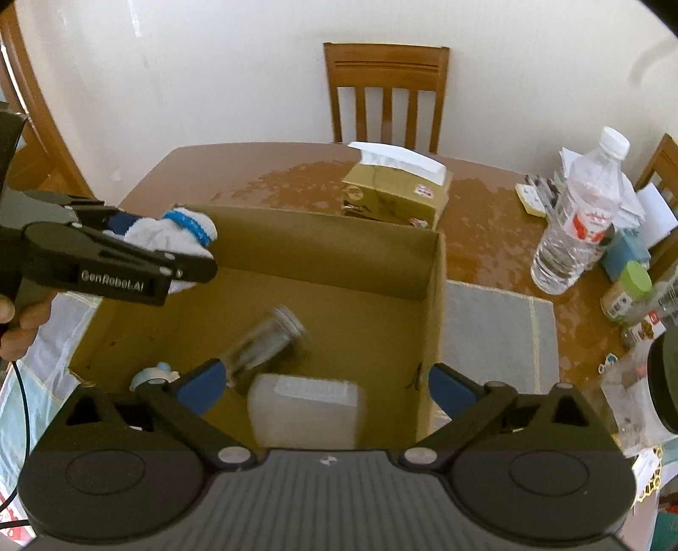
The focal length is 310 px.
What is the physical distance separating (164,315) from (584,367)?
19.35 inches

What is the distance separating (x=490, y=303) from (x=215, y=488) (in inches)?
13.75

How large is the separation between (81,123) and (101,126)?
0.185 m

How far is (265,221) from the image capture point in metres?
0.301

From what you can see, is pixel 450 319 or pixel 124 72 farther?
pixel 124 72

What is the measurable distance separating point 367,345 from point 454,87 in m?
0.917

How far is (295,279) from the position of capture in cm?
36.6

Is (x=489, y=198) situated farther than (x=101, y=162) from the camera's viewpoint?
No

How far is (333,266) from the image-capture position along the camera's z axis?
328 mm

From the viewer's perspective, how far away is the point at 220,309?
1.156ft

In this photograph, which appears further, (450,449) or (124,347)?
(124,347)

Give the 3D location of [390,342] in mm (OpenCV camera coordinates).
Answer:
(62, 54, 313)

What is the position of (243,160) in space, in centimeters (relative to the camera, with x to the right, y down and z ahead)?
(-16.5, -24.9, 56.0)

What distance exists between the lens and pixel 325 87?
0.914 m

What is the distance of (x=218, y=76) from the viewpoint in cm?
93.0

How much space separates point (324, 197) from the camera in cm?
46.5

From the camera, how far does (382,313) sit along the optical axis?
0.332 meters

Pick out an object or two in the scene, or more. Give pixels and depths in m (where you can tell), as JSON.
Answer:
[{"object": "glass jar", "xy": [263, 343]}, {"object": "blurred whitish plastic container", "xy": [305, 411]}, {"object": "grey mat", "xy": [496, 335], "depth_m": 0.303}]
